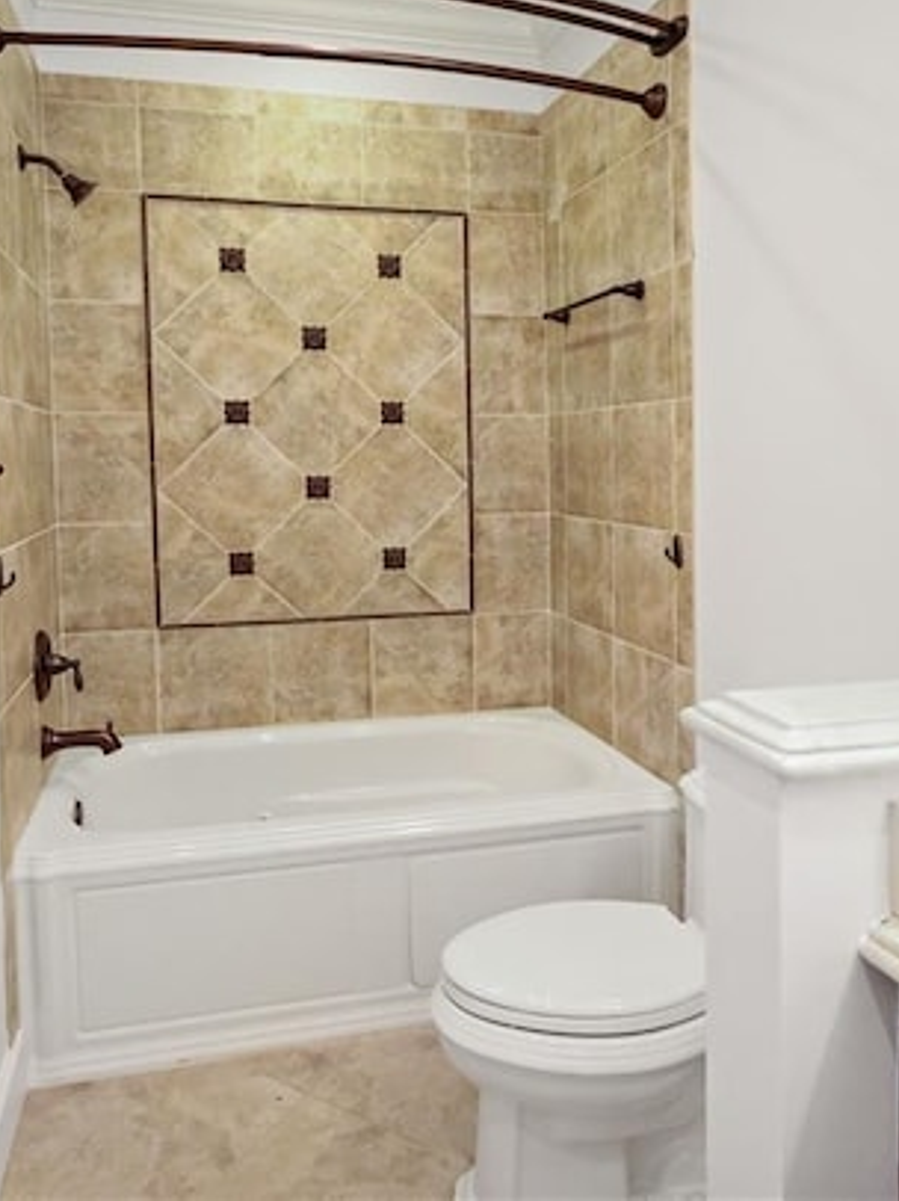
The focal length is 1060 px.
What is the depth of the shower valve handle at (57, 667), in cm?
271.9
